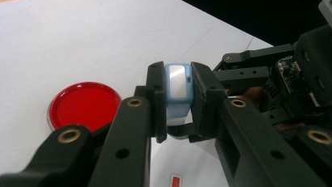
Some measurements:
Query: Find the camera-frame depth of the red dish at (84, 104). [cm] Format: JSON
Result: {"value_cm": 20.0}
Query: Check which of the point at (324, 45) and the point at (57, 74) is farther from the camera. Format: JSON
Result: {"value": "point at (57, 74)"}
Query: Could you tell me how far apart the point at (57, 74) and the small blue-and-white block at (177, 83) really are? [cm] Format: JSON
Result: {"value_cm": 20.0}
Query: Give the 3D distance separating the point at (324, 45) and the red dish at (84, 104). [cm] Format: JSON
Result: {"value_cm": 21.2}
